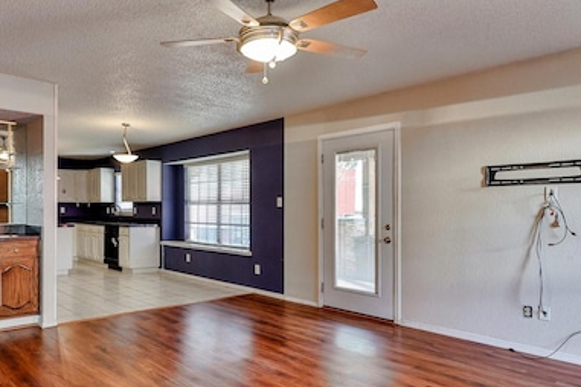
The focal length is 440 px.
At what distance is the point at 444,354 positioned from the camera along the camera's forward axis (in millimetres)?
3794

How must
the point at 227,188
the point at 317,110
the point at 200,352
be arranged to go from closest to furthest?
the point at 200,352 → the point at 317,110 → the point at 227,188

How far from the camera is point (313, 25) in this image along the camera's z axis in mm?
2356

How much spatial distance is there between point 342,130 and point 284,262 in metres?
1.90

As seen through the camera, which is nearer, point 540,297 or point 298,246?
point 540,297

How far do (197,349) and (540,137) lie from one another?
10.9ft

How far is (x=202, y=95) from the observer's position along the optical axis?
476cm

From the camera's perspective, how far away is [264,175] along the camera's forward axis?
20.5ft

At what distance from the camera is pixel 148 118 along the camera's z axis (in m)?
5.79

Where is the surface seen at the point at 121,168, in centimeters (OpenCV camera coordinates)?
(-360, -53, 883)

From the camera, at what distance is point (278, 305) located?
546 centimetres

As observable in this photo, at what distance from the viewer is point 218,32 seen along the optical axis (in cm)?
315

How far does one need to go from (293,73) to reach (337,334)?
8.17 ft

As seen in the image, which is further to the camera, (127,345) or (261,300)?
(261,300)

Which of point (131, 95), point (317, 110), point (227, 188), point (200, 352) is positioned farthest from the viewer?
point (227, 188)

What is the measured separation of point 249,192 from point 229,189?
2.33 feet

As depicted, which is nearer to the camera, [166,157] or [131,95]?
[131,95]

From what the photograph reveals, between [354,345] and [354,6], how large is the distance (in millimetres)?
2812

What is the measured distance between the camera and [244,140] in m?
6.53

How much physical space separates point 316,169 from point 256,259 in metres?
1.66

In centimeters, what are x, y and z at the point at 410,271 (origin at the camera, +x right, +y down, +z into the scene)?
(119, 81, 467)

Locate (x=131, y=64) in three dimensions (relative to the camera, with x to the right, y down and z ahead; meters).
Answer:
(-1.40, -1.12, 3.70)

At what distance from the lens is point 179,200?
323 inches
